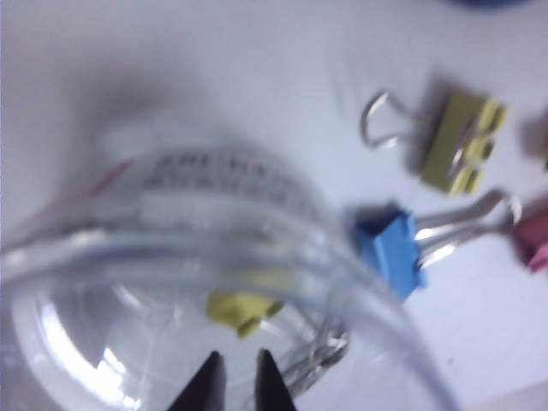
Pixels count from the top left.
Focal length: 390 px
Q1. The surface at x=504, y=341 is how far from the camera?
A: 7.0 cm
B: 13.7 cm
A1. B

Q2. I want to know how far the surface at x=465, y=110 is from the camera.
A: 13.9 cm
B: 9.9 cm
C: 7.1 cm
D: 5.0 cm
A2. B

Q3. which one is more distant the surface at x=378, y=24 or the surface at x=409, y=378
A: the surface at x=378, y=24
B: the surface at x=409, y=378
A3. B

